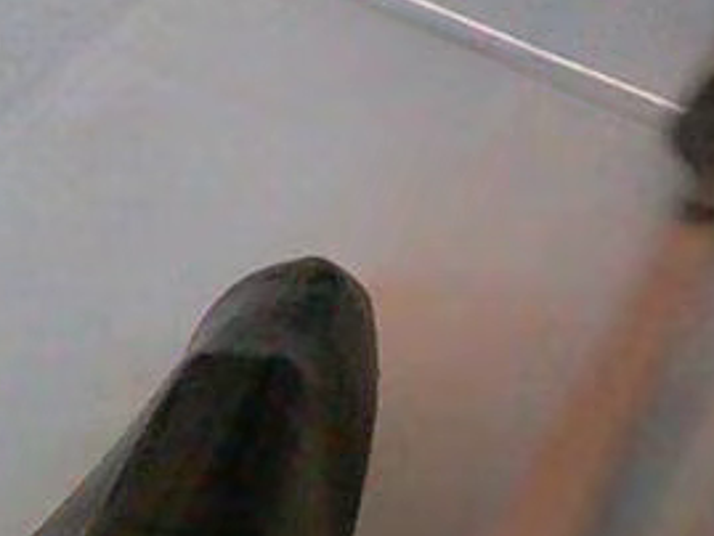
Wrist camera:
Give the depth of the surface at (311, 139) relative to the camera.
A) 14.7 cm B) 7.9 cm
A
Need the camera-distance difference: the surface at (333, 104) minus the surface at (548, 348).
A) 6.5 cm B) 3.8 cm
B
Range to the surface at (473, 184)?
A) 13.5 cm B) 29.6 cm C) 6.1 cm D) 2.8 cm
A
